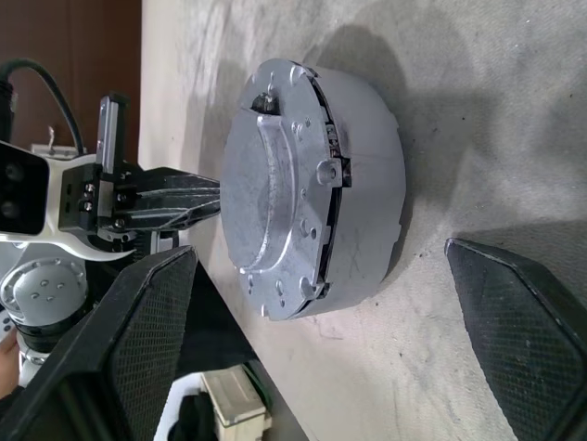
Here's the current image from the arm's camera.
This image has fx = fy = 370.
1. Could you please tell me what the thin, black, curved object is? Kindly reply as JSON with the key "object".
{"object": "cable"}
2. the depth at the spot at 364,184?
9.3 cm.
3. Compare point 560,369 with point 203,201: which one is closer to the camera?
Point 560,369.
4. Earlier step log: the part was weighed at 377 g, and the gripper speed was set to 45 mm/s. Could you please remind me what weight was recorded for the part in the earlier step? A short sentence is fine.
The part was weighed at 377 g.
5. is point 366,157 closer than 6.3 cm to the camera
Nope.
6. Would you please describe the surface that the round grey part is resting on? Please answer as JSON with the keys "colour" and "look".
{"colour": "light grey", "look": "mottled, with some marks"}
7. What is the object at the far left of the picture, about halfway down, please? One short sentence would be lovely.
It is part of a white and black robot arm.
